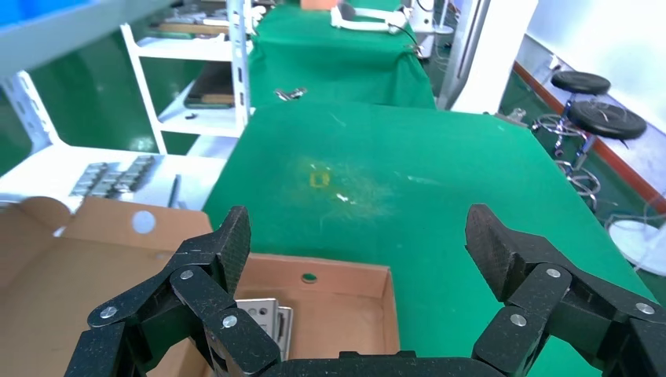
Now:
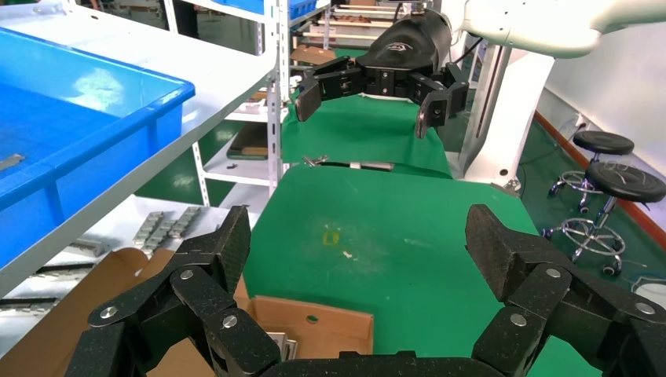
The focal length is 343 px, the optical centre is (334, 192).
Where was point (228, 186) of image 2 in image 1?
[190, 138]
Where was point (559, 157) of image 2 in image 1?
[532, 102]
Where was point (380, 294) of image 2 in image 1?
[388, 241]
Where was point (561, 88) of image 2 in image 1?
[537, 31]
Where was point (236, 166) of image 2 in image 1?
[197, 116]
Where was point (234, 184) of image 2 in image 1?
[197, 137]
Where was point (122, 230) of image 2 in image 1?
[51, 188]
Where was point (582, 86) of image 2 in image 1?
[558, 28]
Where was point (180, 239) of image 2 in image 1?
[129, 192]
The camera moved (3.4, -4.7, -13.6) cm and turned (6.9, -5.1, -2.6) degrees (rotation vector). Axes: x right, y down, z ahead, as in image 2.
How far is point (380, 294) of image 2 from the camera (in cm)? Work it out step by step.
Match in image 1: (388, 241)
Lens distortion: small
Corrected for the turn = (388, 241) rotated by (-6.9, 5.1, 2.6) degrees = (418, 289)
Shift in x = 418 - 380 = 38 px
Pixels from centre = 418 - 334 = 84 px
Depth = (focal length * move right - pixels from centre * move ahead) / shift = (343 * 3.4 - 84 * (-13.6)) / 38 = (1166.2 - (-1142.4)) / 38 = 2308.6 / 38 = 60.8 cm
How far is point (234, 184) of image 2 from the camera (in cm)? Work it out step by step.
Match in image 1: (197, 137)
Lens distortion: small
Corrected for the turn = (197, 137) rotated by (-6.9, 5.1, 2.6) degrees = (234, 175)
Shift in y = 175 - 184 = -9 px, too small to triangulate
Depth: about 214.8 cm
